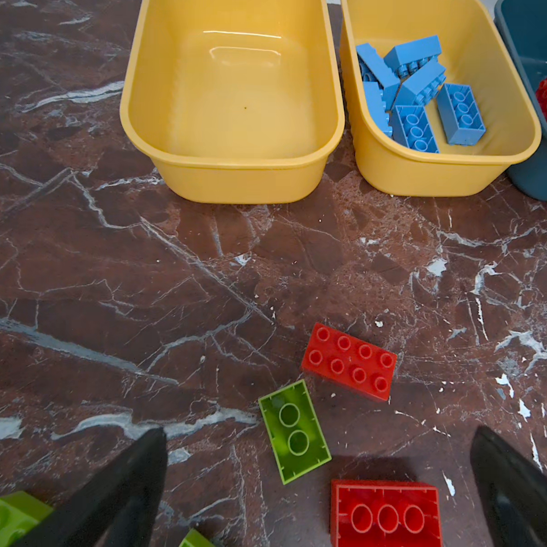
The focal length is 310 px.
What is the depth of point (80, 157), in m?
0.27
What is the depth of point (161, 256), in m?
0.25
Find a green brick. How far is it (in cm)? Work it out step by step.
Position in the image: (299, 447)
Endpoints: (270, 440), (318, 423)
Apparent span = sqrt((318 - 270)^2 + (440 - 423)^2) = 51 px
True span ≈ 3.2 cm
Distance from the camera = focal length * true span / apparent span = 310 * 3.2 / 51 = 19.5 cm
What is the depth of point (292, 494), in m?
0.20
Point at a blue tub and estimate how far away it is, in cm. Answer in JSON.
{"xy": [543, 37], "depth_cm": 39.1}
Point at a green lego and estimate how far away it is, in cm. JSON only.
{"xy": [14, 513], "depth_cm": 16.3}
